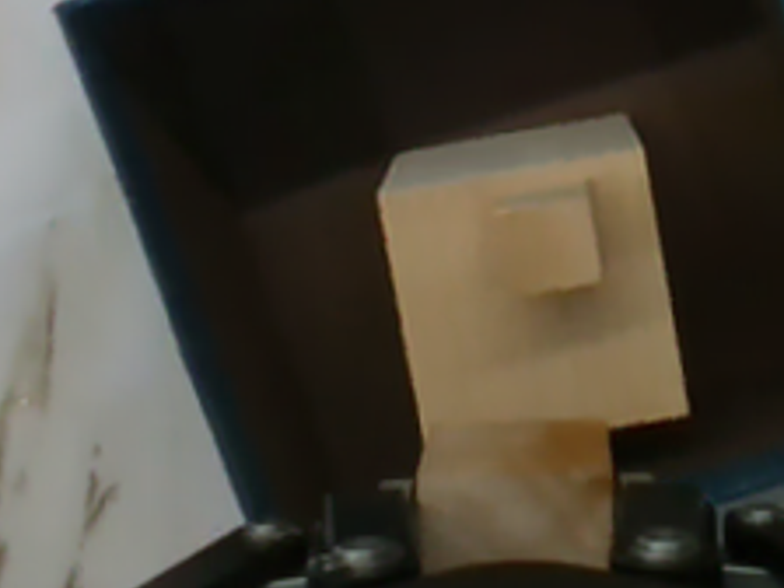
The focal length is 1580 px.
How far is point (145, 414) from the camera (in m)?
0.409
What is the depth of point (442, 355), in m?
0.340
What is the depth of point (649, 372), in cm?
33.8
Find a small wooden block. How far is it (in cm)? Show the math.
Position in the image: (544, 250)
Endpoints: (488, 254), (595, 234)
Span in pixels = √((595 − 488)² + (254 − 234)²) = 109 px
True span ≈ 2.3 cm
Distance from the camera = focal length × true span ÷ span in pixels = 1580 × 2.3 ÷ 109 = 33.3 cm
